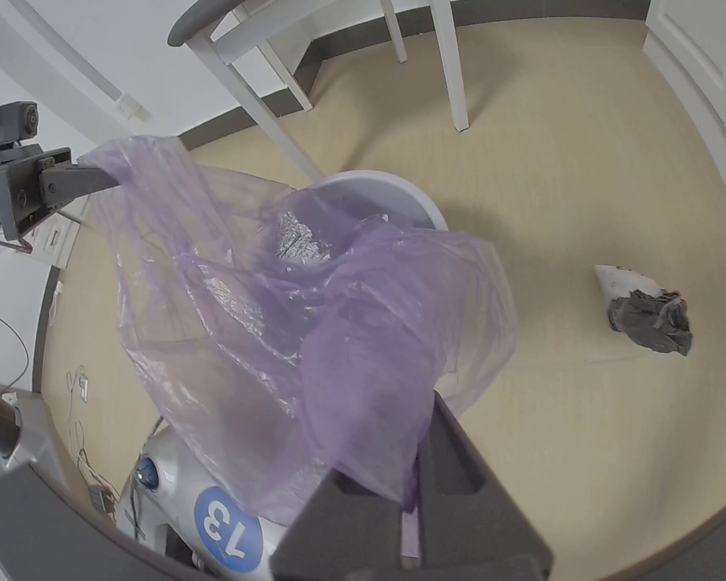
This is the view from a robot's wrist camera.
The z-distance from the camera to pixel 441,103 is 55.1 centimetres.
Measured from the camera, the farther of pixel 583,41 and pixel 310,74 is pixel 310,74.
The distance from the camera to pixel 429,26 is 62.6 centimetres.
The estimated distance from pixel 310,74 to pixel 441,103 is 50.7 centimetres.
